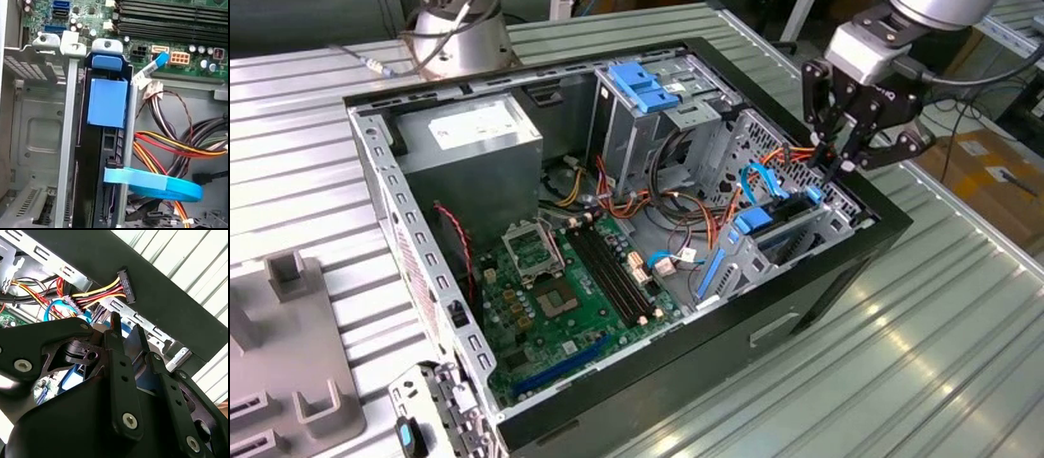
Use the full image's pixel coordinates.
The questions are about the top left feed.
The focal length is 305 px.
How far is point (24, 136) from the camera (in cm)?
32.6
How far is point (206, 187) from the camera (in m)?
0.338
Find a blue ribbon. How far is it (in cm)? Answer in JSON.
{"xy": [154, 186], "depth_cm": 16.2}
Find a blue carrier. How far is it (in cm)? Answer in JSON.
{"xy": [107, 101], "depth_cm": 17.2}
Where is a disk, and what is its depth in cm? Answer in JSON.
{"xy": [96, 183], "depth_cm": 18.1}
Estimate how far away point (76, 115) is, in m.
0.180
